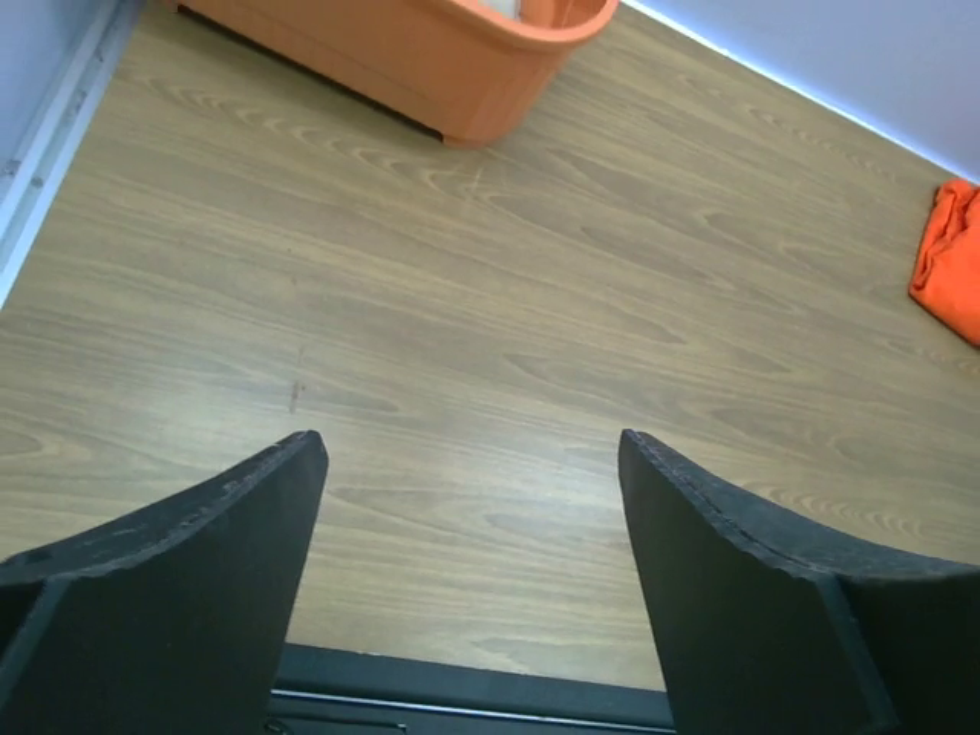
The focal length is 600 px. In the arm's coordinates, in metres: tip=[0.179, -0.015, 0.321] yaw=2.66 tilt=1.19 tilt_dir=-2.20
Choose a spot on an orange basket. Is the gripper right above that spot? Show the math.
Orange basket: pixel (461, 68)
Where the gripper would land: (341, 512)
Offset right in the image ≈ 0.057 m
Offset up in the image ≈ 0.313 m
Image right, in the arm's axes = (cos(yaw), sin(yaw)) = (cos(2.66), sin(2.66)) = (-0.886, 0.463)
Image up, in the arm's axes = (-sin(yaw), cos(yaw)) = (-0.463, -0.886)
Move = offset right × image right + offset up × image up = 0.057 × (-0.886, 0.463) + 0.313 × (-0.463, -0.886) = (-0.195, -0.251) m
New position = tip + move = (0.179, -0.015) + (-0.195, -0.251) = (-0.016, -0.266) m
Distance to move = √((-0.195)² + (-0.251)²) = 0.318 m
Lined up (within 0.02 m)? 0.318 ≥ 0.02, so no
